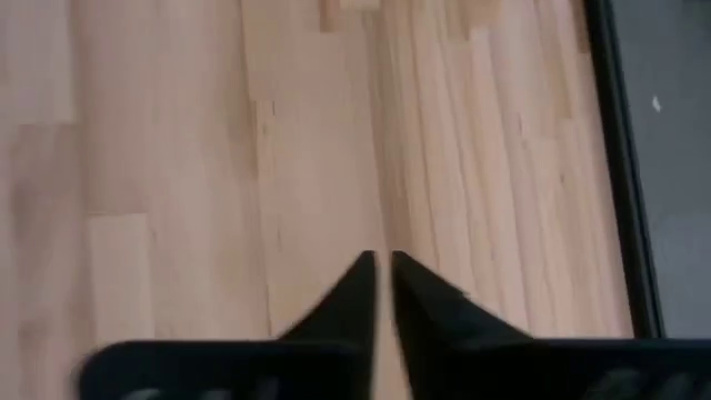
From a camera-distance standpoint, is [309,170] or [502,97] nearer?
[309,170]

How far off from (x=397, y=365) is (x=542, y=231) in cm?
21.3

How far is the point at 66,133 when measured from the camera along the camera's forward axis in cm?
28.6

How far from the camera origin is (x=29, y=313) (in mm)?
273

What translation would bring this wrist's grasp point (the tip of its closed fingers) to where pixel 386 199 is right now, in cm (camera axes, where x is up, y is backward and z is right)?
(2.0, -24.0, 2.1)

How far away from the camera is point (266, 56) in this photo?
12.92 inches

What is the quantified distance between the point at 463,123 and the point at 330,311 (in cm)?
34.4

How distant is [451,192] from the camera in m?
0.367

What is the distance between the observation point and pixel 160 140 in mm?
302

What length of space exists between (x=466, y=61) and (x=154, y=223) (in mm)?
340

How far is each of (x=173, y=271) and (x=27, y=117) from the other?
166 millimetres

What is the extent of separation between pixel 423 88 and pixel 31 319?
391mm

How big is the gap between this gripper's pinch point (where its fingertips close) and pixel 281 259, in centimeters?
22.8

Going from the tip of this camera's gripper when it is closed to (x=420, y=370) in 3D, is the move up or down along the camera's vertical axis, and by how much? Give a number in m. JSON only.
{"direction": "down", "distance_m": 0.017}

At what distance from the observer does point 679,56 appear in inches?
62.46

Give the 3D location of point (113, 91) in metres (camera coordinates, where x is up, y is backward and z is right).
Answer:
(0.091, -0.296, -0.200)

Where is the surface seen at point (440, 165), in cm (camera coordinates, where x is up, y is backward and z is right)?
(3.7, -36.5, 8.8)

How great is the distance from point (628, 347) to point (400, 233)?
0.317 meters

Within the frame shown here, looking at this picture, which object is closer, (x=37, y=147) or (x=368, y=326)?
(x=368, y=326)

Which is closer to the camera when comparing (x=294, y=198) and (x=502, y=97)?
(x=294, y=198)

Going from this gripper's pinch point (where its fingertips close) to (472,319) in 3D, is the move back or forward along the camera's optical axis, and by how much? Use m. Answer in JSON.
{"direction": "back", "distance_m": 0.045}

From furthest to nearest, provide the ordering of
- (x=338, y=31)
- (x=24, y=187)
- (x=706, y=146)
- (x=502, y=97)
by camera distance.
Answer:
(x=706, y=146)
(x=502, y=97)
(x=338, y=31)
(x=24, y=187)

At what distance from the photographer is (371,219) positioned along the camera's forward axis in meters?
0.345

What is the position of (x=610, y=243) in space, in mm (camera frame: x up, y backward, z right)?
(-50, -415, 299)

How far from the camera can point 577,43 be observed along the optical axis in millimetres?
417

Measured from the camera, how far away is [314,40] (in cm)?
34.1

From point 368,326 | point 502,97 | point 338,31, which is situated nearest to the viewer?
point 368,326
